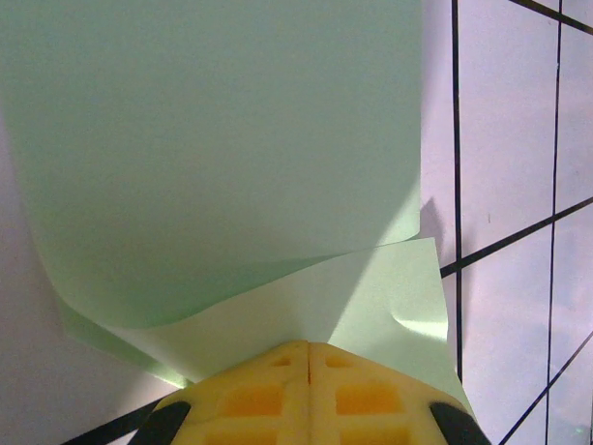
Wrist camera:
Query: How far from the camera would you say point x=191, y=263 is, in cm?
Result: 7.5 cm.
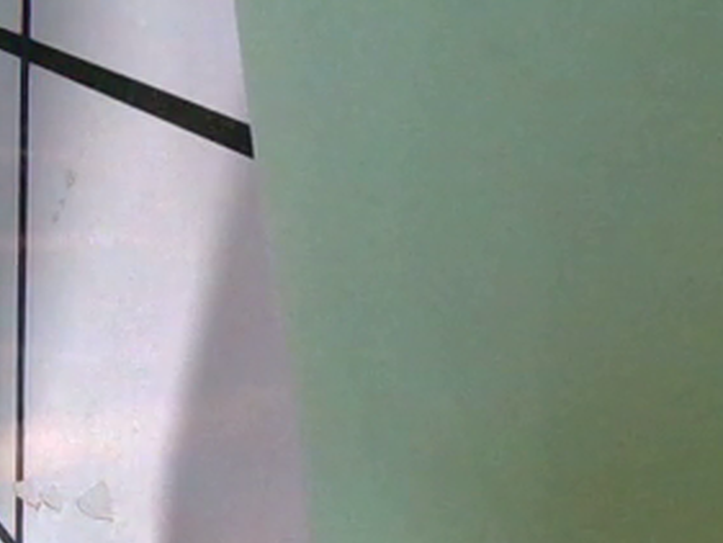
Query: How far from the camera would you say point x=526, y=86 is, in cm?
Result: 9.0 cm.
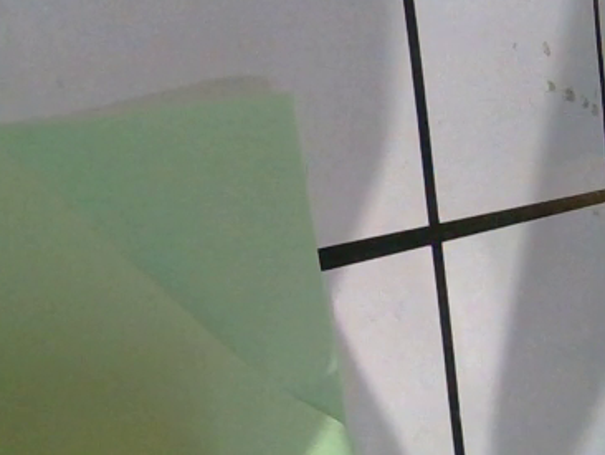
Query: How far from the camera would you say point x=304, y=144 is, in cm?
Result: 11.3 cm.
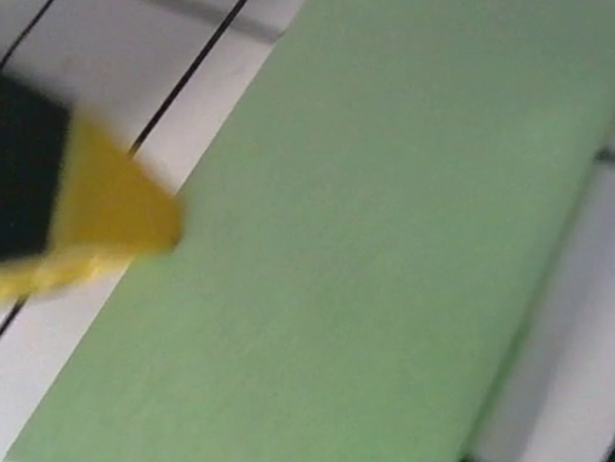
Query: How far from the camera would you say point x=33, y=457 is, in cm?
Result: 16.4 cm.
